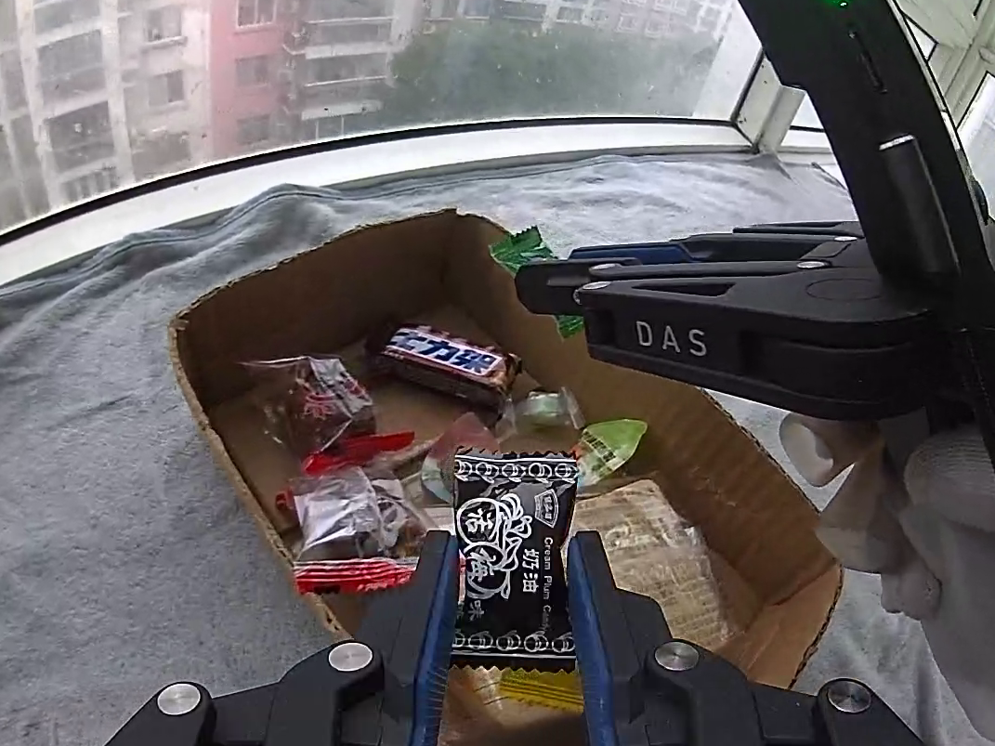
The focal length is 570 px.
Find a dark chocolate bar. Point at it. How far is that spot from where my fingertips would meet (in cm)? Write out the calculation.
Where the fingertips would meet: pixel (512, 549), depth ≈ 13.1 cm
Dark chocolate bar: pixel (446, 365), depth ≈ 27.0 cm
Forward = object depth − fingertip depth = 27.0 − 13.1 = 13.9 cm
Right of the fingertips ≈ -3.2 cm
Down from the fingertips ≈ -5.1 cm
Straight-line distance = √(forward² + right² + down²) = √(13.9² + (-3.2)² + (-5.1)²) = 15.1 cm
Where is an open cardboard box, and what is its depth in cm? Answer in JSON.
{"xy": [780, 504], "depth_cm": 22.8}
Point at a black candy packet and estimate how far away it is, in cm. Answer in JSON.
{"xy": [516, 560], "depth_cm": 11.7}
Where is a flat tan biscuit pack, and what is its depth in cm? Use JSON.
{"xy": [655, 537], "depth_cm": 21.5}
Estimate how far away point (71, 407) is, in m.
0.233
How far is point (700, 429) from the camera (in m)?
0.248
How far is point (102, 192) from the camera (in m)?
0.302
